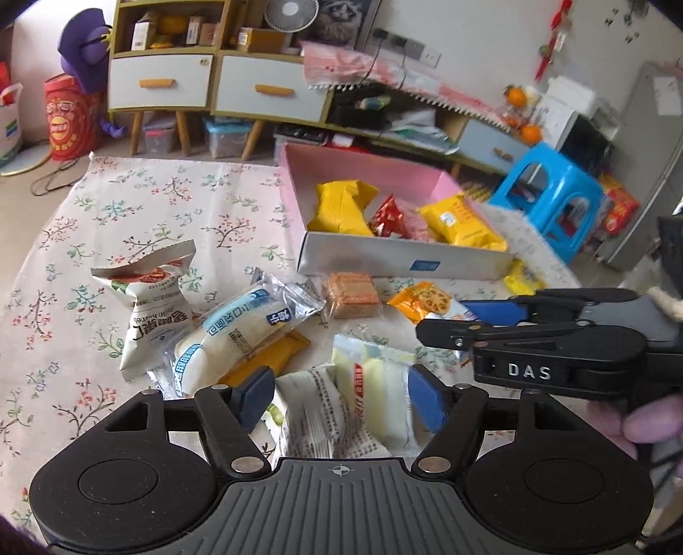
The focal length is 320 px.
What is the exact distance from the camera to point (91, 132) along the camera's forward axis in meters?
0.819

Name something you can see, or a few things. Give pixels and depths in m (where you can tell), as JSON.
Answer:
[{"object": "blue stool", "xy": [550, 196], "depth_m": 0.939}, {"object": "pecan packet", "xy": [145, 299], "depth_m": 0.164}, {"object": "white-and-yellow packet", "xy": [375, 397]}, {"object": "wafer", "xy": [352, 294], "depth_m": 0.257}]

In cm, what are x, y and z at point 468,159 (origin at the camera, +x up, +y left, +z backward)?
(55.9, -52.1, -117.0)

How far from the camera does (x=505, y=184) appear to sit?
117.0cm

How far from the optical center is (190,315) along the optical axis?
0.623 ft

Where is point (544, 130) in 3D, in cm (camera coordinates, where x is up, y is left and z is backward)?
(78.1, -96.5, -114.9)

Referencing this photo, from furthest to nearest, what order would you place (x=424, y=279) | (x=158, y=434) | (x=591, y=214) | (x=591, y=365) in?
(x=591, y=214), (x=424, y=279), (x=591, y=365), (x=158, y=434)

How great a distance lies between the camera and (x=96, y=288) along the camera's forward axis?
0.684ft

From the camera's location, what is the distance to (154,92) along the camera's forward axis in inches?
29.26

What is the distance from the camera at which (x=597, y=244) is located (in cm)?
154.2

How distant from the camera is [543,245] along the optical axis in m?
0.516

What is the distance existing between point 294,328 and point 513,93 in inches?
60.75

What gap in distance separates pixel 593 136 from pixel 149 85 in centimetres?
187.9

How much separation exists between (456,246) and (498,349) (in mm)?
188

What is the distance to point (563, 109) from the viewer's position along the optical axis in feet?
3.368

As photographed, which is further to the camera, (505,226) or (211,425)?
(505,226)

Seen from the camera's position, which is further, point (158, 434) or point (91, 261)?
point (91, 261)

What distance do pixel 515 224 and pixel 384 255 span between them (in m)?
0.394
